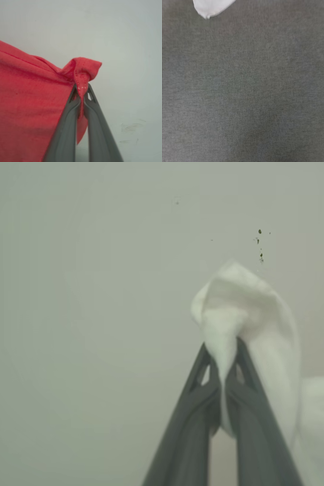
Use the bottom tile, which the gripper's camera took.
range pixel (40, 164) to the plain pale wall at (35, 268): 13 cm
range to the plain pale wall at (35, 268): 39 cm
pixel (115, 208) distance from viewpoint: 38 cm
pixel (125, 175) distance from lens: 38 cm
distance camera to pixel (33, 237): 39 cm
